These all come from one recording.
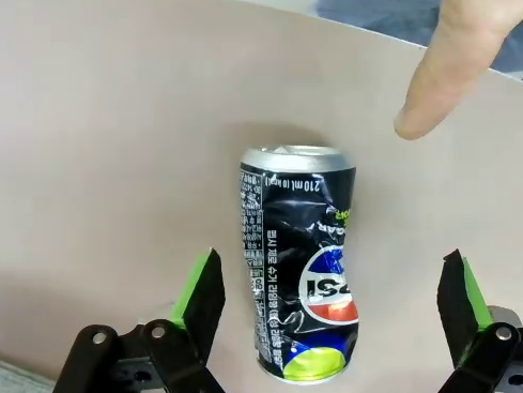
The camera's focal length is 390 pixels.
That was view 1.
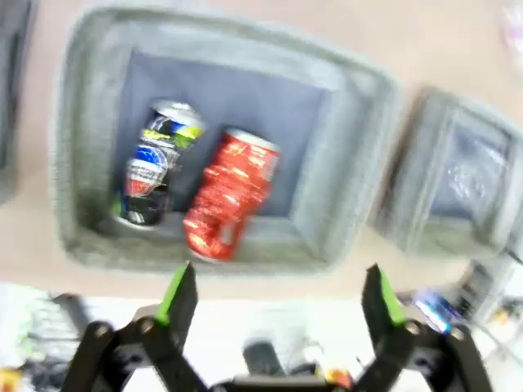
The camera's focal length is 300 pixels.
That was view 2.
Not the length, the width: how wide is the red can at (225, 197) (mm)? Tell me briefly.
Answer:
Maybe 57 millimeters.
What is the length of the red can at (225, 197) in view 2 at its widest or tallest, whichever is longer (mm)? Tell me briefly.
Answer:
My estimate is 129 millimeters.
